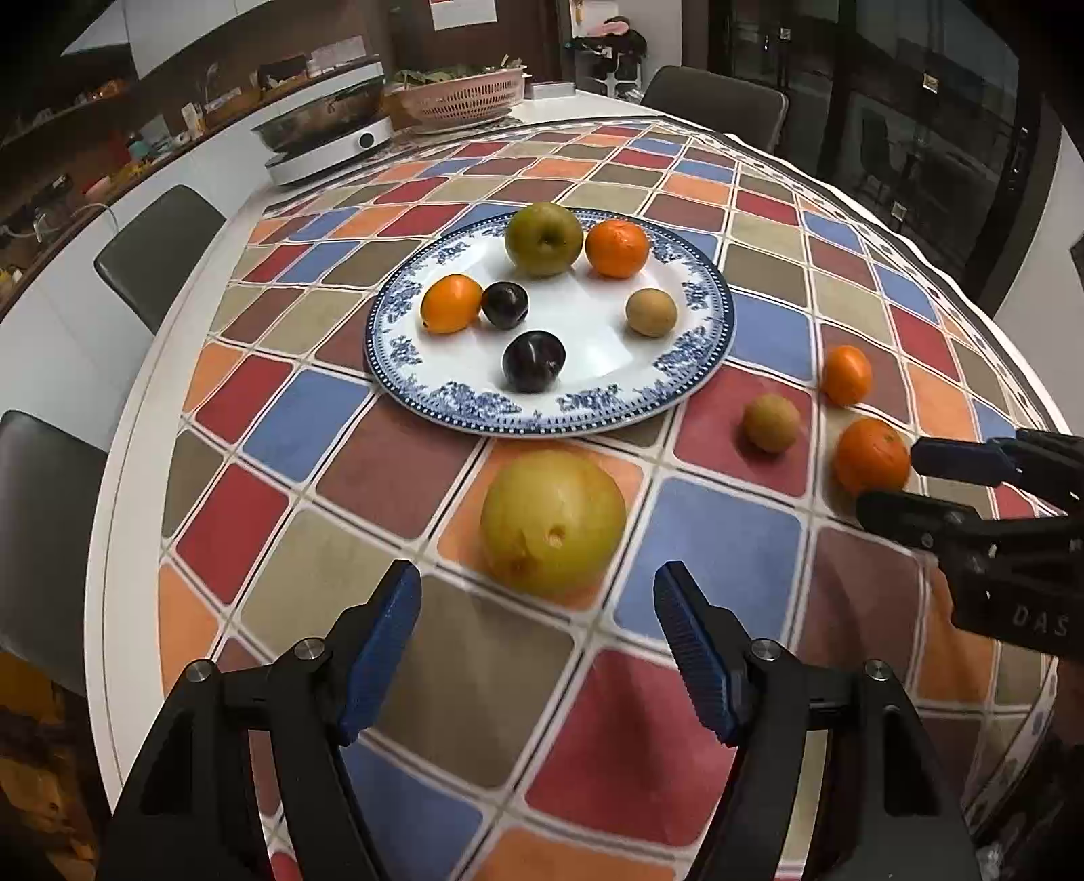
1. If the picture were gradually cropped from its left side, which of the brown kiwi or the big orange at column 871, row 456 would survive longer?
The big orange.
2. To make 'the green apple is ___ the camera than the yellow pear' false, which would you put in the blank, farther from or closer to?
Closer to.
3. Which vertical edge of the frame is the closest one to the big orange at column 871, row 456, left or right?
Right.
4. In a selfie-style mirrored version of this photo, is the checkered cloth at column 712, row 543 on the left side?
Yes.
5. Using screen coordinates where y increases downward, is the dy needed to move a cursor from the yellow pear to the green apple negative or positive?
Negative.
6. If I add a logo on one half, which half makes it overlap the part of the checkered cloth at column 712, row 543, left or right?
Right.
